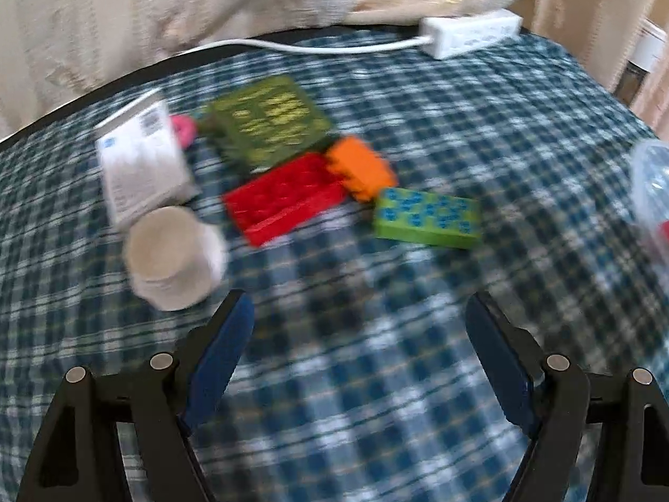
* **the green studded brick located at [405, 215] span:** 6.4cm
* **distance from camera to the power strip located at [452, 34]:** 32.7cm
